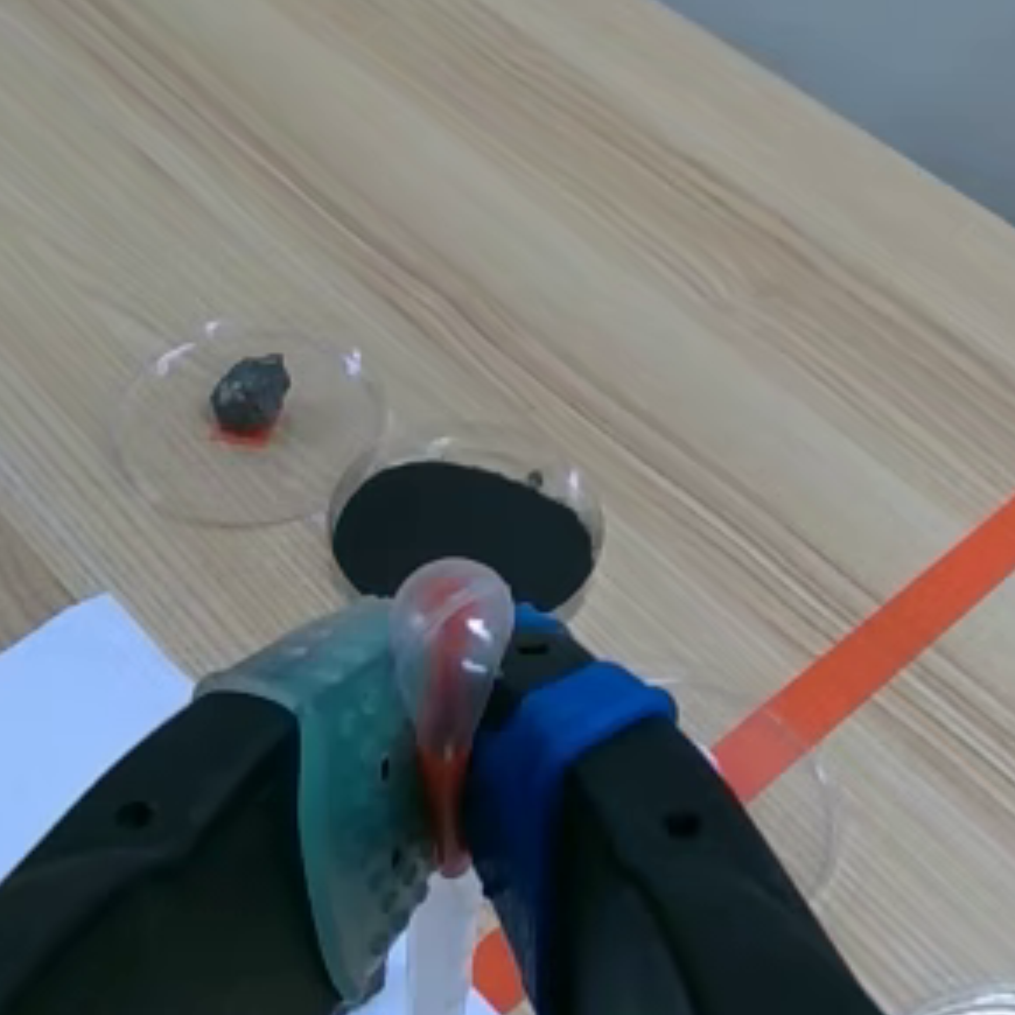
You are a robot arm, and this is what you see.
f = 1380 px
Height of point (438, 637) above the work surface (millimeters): 269
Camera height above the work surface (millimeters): 359
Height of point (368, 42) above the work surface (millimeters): 0
